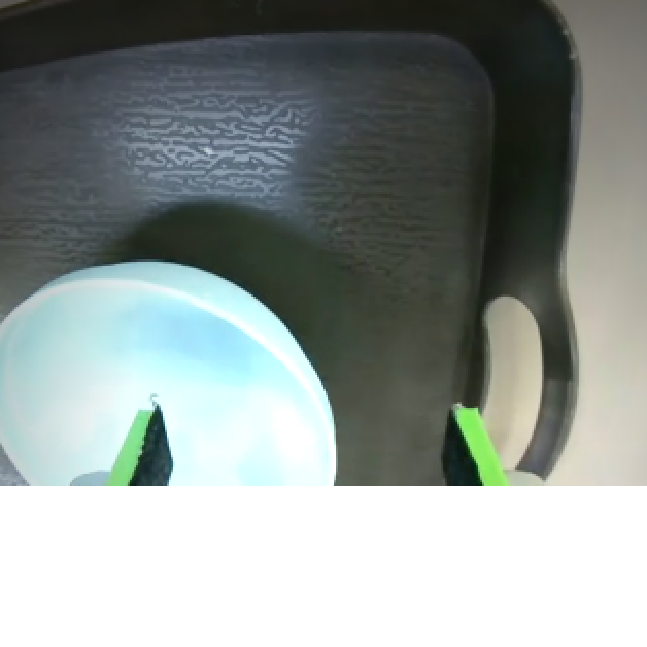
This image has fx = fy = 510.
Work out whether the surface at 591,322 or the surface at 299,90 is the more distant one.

the surface at 591,322

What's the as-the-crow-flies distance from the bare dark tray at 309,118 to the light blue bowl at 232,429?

approx. 4 inches

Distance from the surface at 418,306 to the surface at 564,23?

approx. 4 inches

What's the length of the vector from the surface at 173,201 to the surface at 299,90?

approx. 2 inches

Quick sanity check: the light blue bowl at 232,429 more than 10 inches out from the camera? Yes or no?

no

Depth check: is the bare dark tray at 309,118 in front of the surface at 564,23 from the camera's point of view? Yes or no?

no

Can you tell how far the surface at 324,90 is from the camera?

approx. 6 inches

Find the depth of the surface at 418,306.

approx. 7 inches

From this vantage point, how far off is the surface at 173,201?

approx. 6 inches

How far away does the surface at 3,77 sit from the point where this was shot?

approx. 6 inches

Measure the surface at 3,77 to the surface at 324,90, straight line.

approx. 4 inches

